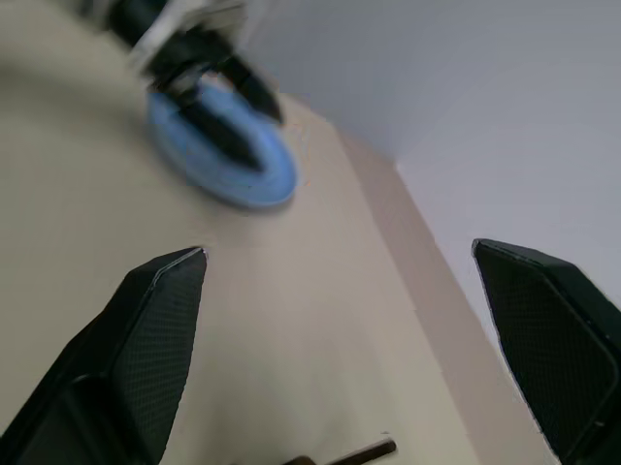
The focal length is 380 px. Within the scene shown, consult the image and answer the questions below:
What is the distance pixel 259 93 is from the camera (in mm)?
333

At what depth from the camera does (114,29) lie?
0.249 meters

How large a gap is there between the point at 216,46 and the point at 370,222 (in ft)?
1.270

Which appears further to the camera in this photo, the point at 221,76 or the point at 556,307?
the point at 221,76

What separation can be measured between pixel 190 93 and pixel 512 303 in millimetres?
273

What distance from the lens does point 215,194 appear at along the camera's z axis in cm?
39.0

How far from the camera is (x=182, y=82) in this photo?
27.3 centimetres

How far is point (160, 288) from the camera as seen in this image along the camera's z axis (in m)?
0.073

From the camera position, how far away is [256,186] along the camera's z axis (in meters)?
0.412

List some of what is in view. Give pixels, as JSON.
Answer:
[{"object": "blue plate", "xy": [234, 165]}]

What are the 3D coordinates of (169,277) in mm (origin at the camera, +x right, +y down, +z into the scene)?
(-27, 9, 77)

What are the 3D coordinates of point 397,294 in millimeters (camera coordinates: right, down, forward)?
(125, 85, 522)

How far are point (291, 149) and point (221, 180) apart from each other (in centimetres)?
23.5

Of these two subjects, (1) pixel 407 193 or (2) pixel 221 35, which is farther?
(1) pixel 407 193

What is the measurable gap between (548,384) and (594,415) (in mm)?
11

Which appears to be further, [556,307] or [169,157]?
[169,157]

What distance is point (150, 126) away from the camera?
37.9cm

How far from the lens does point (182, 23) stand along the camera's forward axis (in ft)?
0.810
